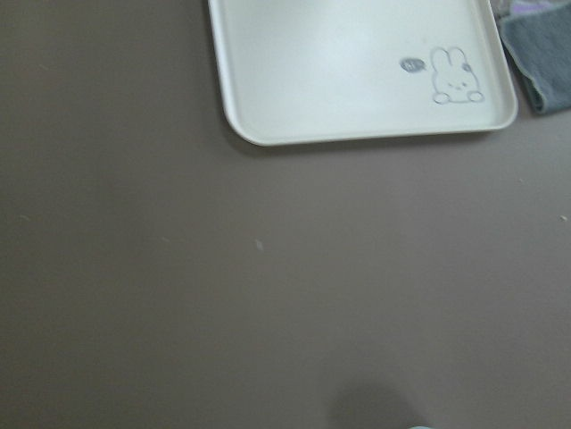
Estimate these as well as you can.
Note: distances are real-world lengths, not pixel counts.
Prompt: How much distance lies between point x=60, y=269 and point x=232, y=100, point to point? Tell me briefly.
Response: Roughly 20.5 cm.

Prompt: which one closer to camera, point x=432, y=47 or point x=333, y=349? Tell me briefly.
Response: point x=333, y=349

Prompt: So how much further back is point x=232, y=100 than point x=173, y=413, then? Answer in a sentence.
Response: Depth difference is 6.0 cm.

Prompt: What's the distance to point x=171, y=290 from the camera position? Tell me briefly.
Response: 34.1 cm or so.

Prompt: If I'm looking through this camera, how far away is point x=397, y=264? Tell me briefly.
Response: 38.6 cm or so.

Prompt: Say the depth of point x=60, y=269. Tell me briefly.
Response: 32.8 cm.

